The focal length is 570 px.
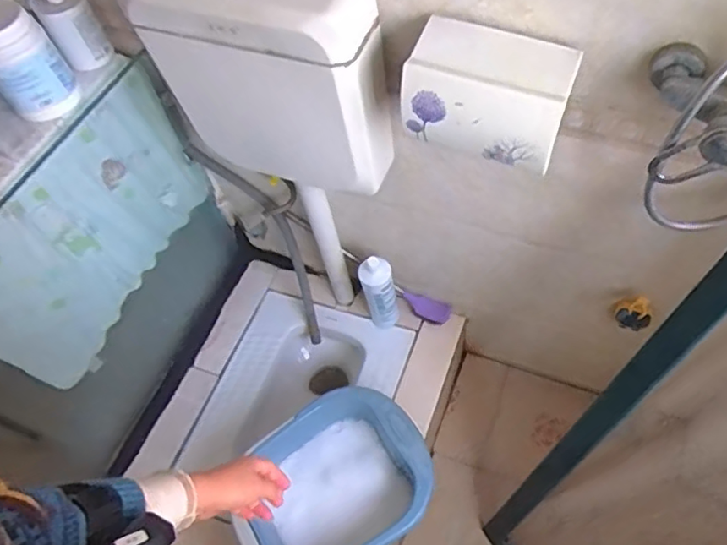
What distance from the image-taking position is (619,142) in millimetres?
805

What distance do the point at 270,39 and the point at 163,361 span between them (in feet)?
2.914

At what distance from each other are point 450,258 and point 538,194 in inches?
14.37

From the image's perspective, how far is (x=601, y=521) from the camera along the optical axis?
1.032 m

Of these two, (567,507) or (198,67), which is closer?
(198,67)

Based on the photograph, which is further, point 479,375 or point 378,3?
point 479,375

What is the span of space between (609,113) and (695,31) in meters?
0.159

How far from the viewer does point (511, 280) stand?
129.7 cm

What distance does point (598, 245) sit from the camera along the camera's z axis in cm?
104.4

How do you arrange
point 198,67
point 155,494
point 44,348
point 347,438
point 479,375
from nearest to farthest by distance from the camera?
point 155,494 < point 198,67 < point 44,348 < point 347,438 < point 479,375

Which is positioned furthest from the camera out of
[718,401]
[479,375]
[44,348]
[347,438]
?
[479,375]

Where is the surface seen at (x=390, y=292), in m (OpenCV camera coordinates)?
(0.067, 0.048, 1.344)

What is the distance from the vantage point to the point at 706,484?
0.791m

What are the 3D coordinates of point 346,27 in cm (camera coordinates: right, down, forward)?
(-2.0, -32.1, 75.6)

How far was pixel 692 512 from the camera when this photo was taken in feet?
2.724

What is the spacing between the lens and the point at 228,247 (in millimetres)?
1504

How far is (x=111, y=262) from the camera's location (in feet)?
3.882

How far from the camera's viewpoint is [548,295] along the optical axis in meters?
1.282

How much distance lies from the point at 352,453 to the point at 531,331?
0.535 metres

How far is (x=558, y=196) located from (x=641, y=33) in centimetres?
34.6

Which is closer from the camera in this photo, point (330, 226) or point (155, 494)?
point (155, 494)

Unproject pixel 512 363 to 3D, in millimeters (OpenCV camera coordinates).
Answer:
(411, 250, 1521)

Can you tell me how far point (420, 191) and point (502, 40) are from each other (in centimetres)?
42.9
